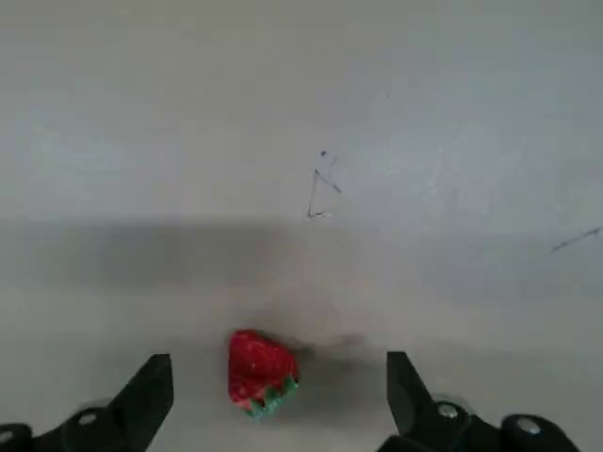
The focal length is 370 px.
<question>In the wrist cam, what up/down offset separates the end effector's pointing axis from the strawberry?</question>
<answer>Target offset 0.7 centimeters down.</answer>
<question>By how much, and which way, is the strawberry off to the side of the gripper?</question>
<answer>0.9 centimeters to the left, more or less.</answer>
